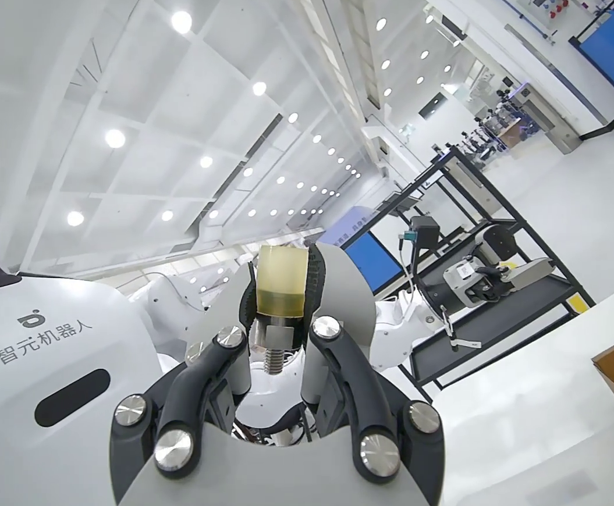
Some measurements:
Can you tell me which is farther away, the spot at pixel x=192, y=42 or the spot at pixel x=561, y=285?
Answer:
The spot at pixel x=192, y=42 is more distant.
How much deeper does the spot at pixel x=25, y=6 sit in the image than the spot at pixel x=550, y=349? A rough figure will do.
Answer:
Just about 108 centimetres.
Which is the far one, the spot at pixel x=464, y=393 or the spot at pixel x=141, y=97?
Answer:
Farther: the spot at pixel x=141, y=97
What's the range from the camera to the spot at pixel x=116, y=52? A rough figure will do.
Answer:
I'd say 230 centimetres.
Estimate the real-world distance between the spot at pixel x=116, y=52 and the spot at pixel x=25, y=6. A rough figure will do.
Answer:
The distance is about 77 centimetres.
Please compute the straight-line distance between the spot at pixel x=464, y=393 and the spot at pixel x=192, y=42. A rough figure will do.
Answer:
That's roughly 364 centimetres.
